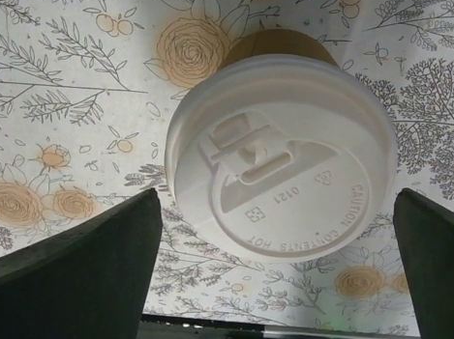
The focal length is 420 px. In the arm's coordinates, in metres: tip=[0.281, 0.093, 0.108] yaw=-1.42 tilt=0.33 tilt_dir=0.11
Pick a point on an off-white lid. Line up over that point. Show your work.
Off-white lid: at (282, 144)
Spot straight below the gripper: (276, 186)
Gap right in the image ~ 0.003 m
Gap up in the image ~ 0.019 m
Image right, in the arm's axes = (cos(yaw), sin(yaw)) = (cos(-1.42), sin(-1.42)) = (0.150, -0.989)
Image up, in the arm's axes = (-sin(yaw), cos(yaw)) = (0.989, 0.150)
Move = gap right * image right + gap up * image up = 0.003 * (0.150, -0.989) + 0.019 * (0.989, 0.150) = (0.019, 0.000) m
Target = tip + move = (0.281, 0.093) + (0.019, 0.000) = (0.300, 0.093) m
Distance to move = sqrt(0.019**2 + 0.000**2) = 0.019 m
Lined up before moving (within 0.02 m)? 0.019 < 0.02, so yes
